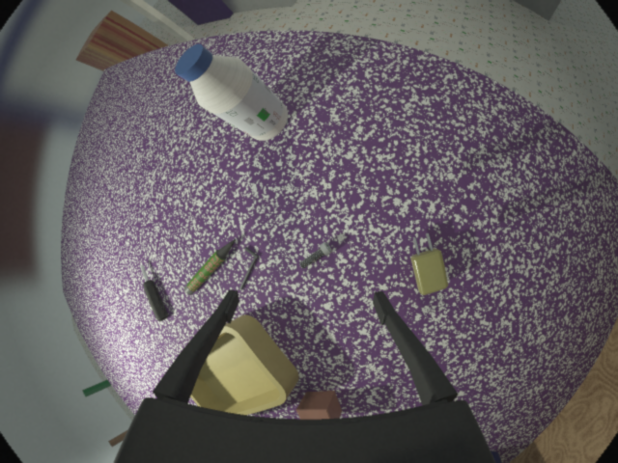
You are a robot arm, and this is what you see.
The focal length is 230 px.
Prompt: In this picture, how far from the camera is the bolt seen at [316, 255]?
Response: 222 millimetres

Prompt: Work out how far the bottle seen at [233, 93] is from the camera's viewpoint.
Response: 156 millimetres

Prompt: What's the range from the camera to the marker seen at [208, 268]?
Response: 260 millimetres

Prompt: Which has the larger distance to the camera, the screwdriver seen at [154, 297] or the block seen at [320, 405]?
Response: the screwdriver

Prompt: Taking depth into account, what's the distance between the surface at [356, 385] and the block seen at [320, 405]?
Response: 48 millimetres

